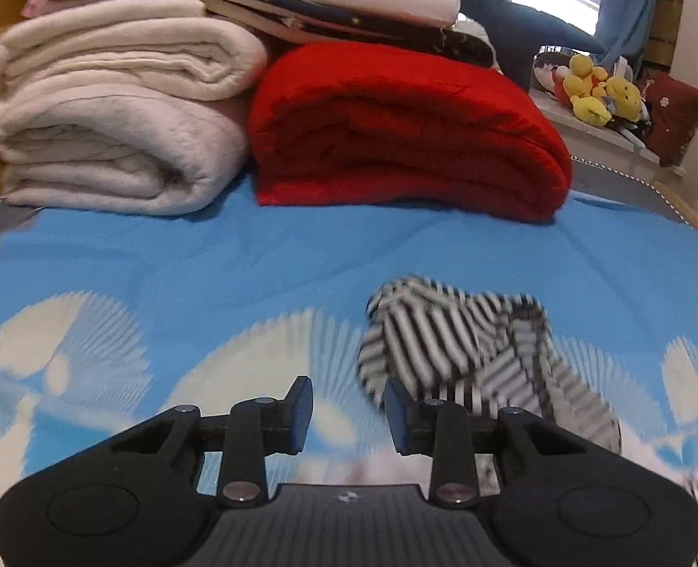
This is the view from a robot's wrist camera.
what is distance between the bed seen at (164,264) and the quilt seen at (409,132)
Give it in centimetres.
~38.6 cm
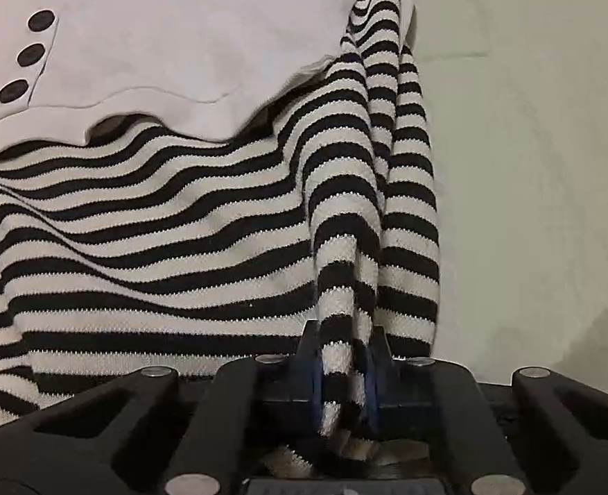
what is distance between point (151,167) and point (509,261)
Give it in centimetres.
~16.4 cm
